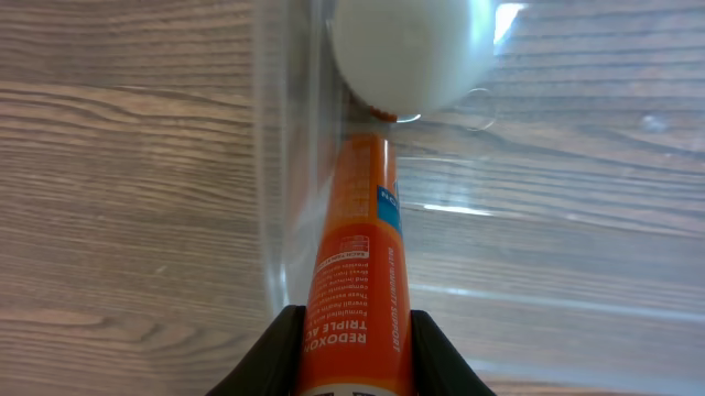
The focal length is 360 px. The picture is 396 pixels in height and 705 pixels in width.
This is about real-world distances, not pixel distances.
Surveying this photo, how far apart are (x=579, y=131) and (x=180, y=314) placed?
0.269m

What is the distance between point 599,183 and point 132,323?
31.2 cm

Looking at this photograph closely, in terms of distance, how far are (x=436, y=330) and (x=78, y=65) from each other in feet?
0.713

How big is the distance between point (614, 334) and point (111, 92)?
327 millimetres

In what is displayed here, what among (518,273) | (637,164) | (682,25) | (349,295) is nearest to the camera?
(349,295)

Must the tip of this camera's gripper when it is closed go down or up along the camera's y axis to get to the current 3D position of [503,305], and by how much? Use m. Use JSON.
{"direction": "down", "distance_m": 0.032}

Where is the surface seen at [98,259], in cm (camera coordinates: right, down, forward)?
(-16.9, 4.0, 23.5)

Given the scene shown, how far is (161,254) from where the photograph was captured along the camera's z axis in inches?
9.01

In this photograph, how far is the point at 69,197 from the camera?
21.8 cm

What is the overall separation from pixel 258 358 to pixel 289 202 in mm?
144

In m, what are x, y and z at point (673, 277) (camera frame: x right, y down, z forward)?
(0.183, 0.045, 0.203)

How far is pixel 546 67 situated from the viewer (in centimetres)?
16.5

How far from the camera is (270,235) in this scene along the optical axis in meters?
0.216

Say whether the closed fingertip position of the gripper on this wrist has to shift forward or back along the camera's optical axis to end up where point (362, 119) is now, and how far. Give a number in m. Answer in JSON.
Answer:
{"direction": "forward", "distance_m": 0.088}

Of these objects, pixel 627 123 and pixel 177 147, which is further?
pixel 177 147

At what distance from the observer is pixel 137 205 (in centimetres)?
21.6

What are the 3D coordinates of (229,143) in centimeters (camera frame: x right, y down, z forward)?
(-6.8, -3.0, 19.5)

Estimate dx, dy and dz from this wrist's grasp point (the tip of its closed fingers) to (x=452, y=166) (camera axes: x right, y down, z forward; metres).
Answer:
(0.053, -0.051, 0.093)

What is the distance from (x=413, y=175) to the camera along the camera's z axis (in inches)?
7.57

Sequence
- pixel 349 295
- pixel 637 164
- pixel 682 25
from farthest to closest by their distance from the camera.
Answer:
pixel 637 164 > pixel 682 25 > pixel 349 295

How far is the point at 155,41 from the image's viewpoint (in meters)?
0.177

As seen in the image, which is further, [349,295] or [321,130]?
[321,130]

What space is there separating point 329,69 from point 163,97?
0.090m

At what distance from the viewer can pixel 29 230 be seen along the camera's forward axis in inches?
9.08

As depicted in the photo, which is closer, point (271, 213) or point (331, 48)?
point (331, 48)

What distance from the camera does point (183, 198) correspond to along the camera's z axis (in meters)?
0.211

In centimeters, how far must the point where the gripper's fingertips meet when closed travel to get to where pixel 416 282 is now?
13.2
